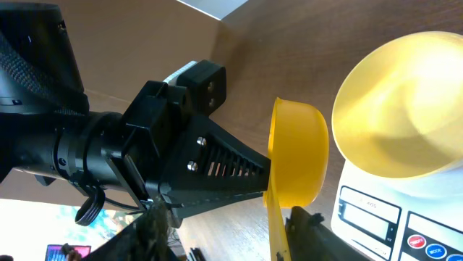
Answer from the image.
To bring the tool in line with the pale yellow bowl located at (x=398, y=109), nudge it right.
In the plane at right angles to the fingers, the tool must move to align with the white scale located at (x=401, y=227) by 16.3 centimeters right and 10.4 centimeters down.
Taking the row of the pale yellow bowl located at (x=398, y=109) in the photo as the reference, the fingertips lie below it.
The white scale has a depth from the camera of 22.1 centimeters.
